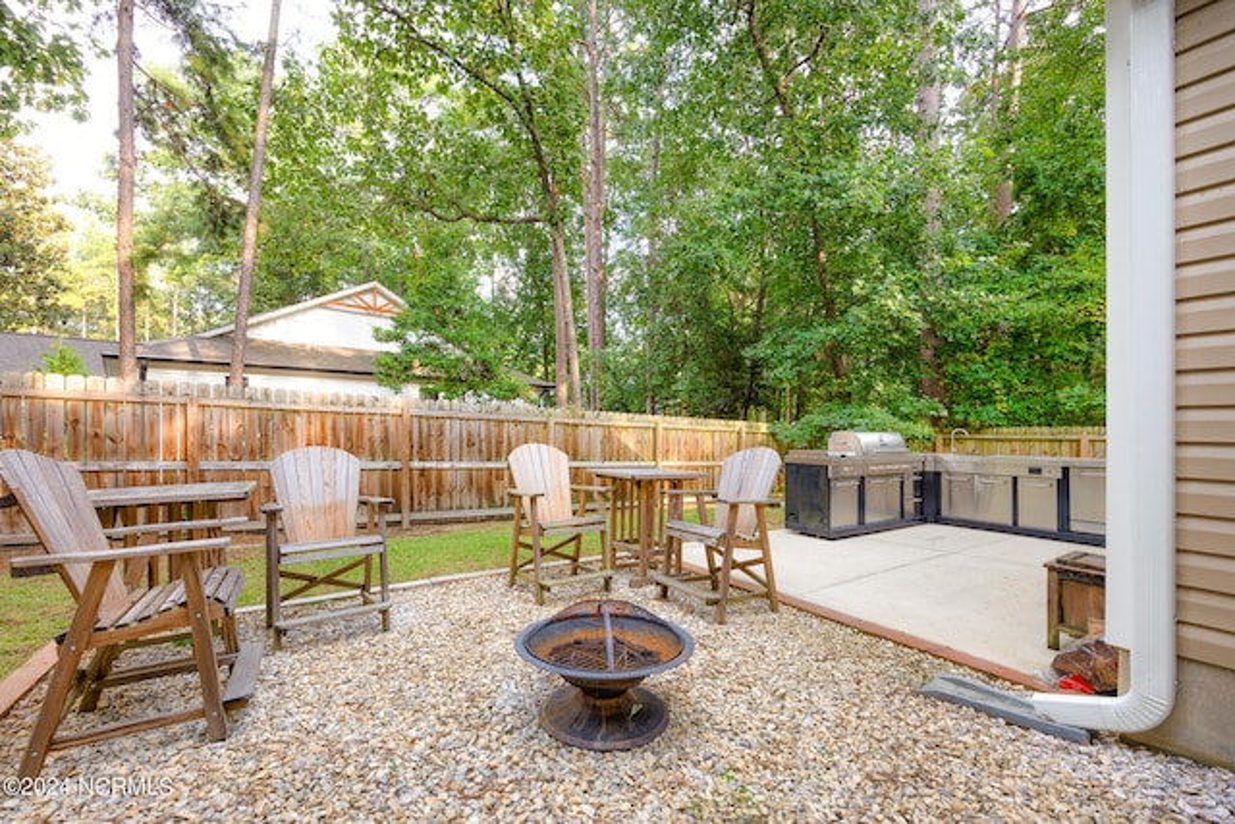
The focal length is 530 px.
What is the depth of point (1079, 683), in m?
2.244
